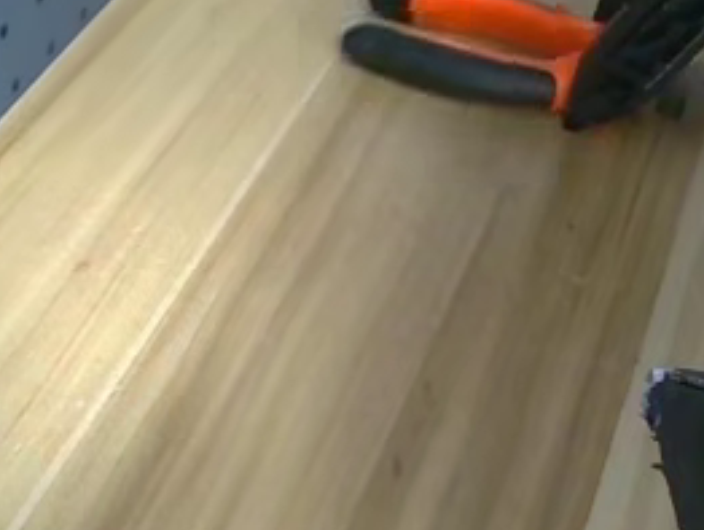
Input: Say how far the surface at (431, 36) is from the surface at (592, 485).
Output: 0.201 metres
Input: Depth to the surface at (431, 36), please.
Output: 0.439 metres
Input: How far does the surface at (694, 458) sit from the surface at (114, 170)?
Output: 0.314 metres
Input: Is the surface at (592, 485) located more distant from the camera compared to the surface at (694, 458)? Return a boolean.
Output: true
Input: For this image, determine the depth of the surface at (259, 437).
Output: 0.325 metres
